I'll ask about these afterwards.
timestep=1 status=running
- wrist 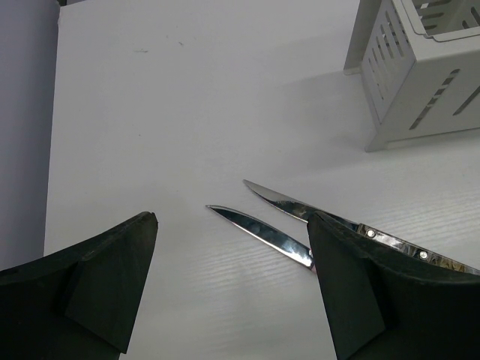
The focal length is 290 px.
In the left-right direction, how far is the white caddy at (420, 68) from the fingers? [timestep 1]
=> 0.121 metres right.
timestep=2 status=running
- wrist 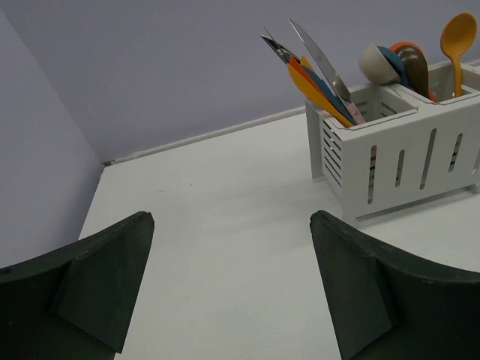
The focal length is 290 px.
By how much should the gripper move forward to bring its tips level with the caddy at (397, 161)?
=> ~0.123 metres.
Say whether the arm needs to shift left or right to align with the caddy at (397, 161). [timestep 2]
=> Right.
